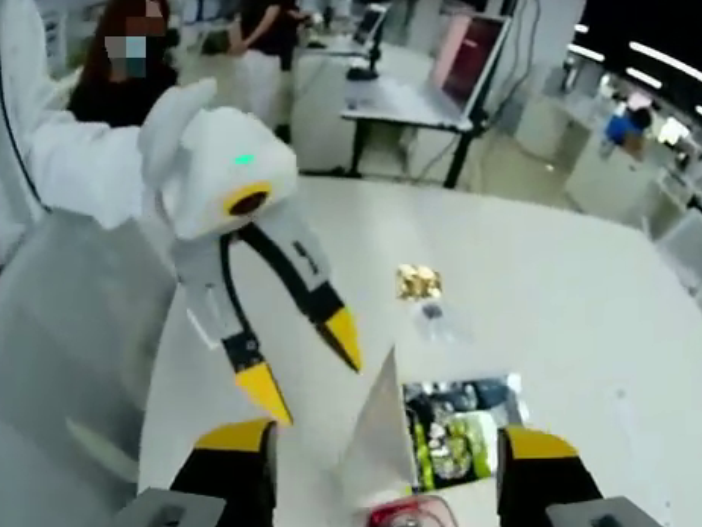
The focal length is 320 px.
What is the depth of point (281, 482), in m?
0.232
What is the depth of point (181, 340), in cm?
30.0
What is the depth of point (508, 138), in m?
3.497
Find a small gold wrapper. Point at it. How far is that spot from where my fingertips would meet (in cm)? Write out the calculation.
Where the fingertips would meet: at (415, 410), depth ≈ 12.8 cm
Small gold wrapper: at (418, 283), depth ≈ 43.6 cm
Ahead = object depth - fingertip depth = 43.6 - 12.8 = 30.8 cm
Right of the fingertips ≈ 3.0 cm
Down from the fingertips ≈ -4.9 cm
Distance = √(ahead² + right² + down²) = √(30.8² + 3.0² + (-4.9)²) = 31.3 cm
